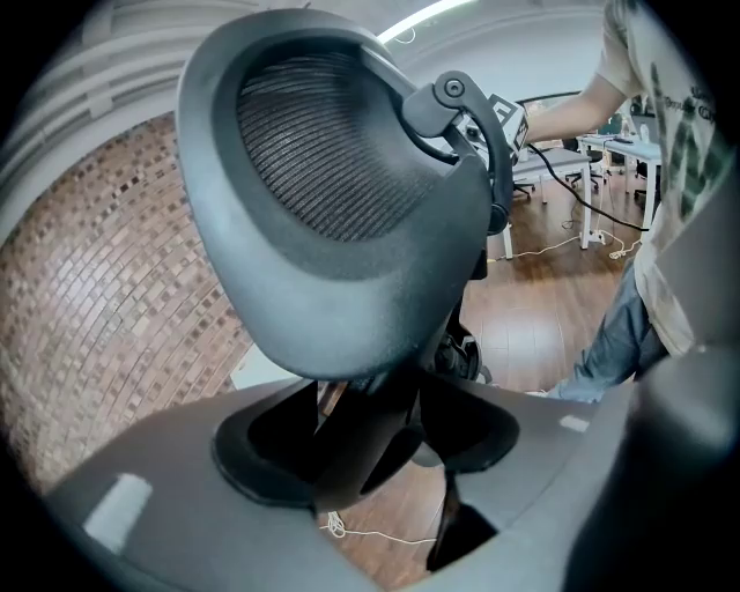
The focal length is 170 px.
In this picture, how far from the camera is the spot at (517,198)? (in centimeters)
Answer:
193.0 centimeters.
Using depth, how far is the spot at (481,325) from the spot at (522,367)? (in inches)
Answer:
15.5 inches.
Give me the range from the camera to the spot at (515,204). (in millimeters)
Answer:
1854 millimeters.
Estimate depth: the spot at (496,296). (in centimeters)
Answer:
116.0 centimeters.
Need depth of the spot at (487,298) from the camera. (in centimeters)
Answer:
119.9 centimeters.
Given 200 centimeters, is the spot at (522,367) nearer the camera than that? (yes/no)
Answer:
Yes.
